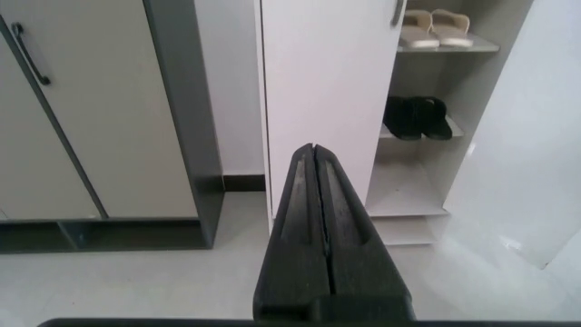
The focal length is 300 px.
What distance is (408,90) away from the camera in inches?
32.67

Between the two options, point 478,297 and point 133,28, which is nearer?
point 133,28

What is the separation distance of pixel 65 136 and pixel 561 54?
2.937ft

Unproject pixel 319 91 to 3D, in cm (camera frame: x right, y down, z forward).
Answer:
(5.7, -13.8, 55.6)

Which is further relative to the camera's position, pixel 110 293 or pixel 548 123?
pixel 110 293

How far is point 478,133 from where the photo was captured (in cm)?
62.1

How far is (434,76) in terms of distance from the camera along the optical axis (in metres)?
0.810

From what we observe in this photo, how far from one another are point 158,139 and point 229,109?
28.4cm

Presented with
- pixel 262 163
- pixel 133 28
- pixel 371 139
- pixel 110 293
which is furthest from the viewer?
pixel 262 163

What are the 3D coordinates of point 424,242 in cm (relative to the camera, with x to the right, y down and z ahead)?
(37.8, 21.0, 83.8)

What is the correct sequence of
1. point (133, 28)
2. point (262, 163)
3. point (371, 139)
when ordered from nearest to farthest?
point (133, 28) < point (371, 139) < point (262, 163)

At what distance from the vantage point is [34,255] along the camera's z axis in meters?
0.842

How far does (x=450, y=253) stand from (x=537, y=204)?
0.289 meters

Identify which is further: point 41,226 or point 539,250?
point 41,226

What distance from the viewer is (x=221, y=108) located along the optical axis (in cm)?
85.4

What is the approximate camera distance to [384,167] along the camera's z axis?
0.897 metres

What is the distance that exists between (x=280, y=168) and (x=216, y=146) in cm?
30.6

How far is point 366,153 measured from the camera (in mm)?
648

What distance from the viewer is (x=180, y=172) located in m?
0.662

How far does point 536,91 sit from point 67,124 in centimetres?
86.4

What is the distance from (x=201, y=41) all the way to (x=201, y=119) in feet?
0.633

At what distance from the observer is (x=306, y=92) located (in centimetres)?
55.6

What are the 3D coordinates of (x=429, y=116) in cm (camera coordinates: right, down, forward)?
(34.0, -12.0, 72.6)
